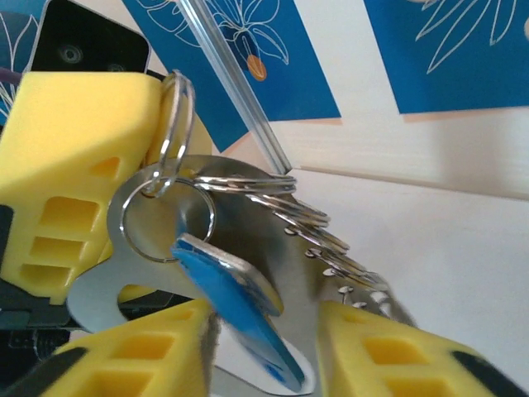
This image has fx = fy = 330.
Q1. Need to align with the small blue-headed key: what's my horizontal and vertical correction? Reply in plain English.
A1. Adjust 0.8 cm left and 2.3 cm up.

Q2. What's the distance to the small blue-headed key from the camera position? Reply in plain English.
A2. Its depth is about 6.8 cm.

